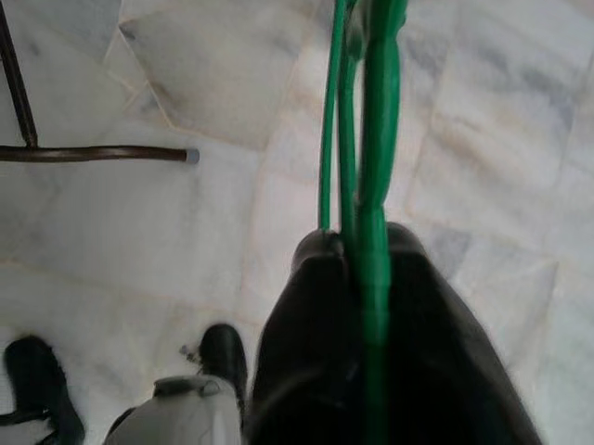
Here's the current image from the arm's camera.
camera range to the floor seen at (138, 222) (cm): 61.8
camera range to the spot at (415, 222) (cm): 69.0
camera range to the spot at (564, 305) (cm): 72.1
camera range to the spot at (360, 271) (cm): 6.5
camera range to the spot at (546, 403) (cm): 70.2
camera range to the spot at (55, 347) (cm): 58.9
